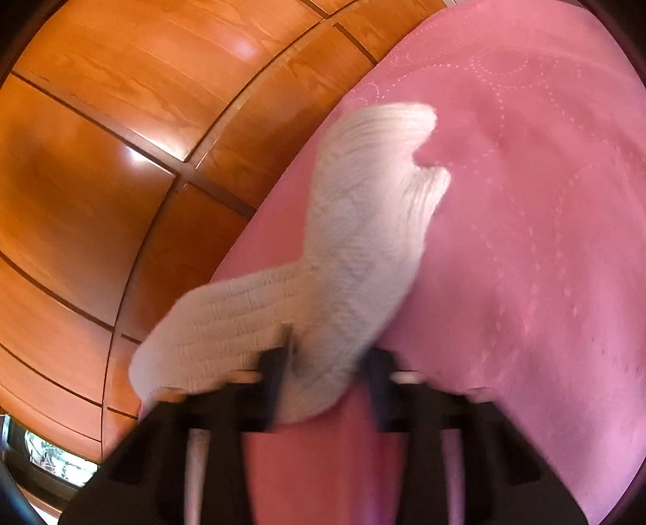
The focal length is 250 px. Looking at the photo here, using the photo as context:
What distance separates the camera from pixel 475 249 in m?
0.091

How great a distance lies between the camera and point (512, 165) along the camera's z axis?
0.088 m

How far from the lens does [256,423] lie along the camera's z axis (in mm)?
67

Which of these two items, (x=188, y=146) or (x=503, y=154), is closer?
(x=503, y=154)

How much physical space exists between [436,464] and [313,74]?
1.381 feet

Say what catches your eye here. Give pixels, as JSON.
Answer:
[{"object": "pink bedspread", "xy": [544, 242]}, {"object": "sleeve", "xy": [363, 242]}]

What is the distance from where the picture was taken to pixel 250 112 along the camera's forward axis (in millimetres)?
292

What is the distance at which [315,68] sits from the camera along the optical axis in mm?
282

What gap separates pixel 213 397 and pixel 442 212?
4.99 inches

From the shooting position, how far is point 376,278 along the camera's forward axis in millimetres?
113

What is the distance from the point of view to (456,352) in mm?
80

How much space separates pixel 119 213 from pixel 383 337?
408 mm

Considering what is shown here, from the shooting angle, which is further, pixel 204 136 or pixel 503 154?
pixel 204 136

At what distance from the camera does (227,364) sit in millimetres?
143

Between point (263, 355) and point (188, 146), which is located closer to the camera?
point (263, 355)

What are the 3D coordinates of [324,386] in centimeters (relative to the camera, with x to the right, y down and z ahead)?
(0.2, 5.6, 11.4)

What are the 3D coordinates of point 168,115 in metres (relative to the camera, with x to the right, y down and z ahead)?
(-0.214, -0.219, 0.249)

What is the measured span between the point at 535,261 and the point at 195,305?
0.689 feet
